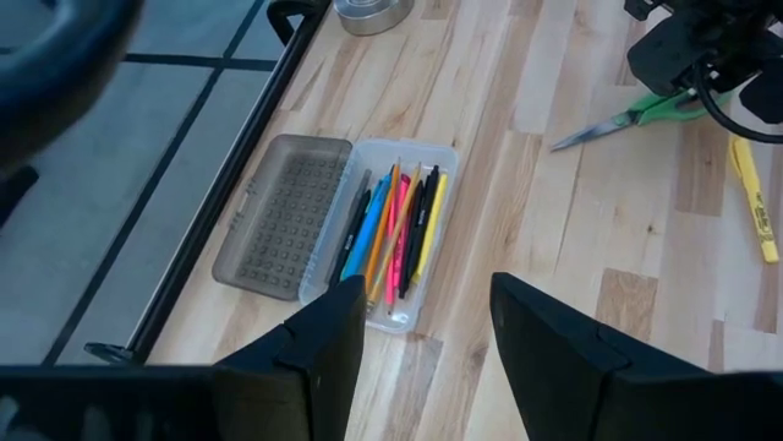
[request] How much more must the gripper move forward for its fingers to be level with the blue pen at (355,265)?
[reply] 31.2cm
[request] Which side would I find the blue pen at (355,265) on relative to my fingers, left or right?
[reply] left
[request] Side of the yellow highlighter at (740,153) with respect to the end effector: left or right?
[reply] right
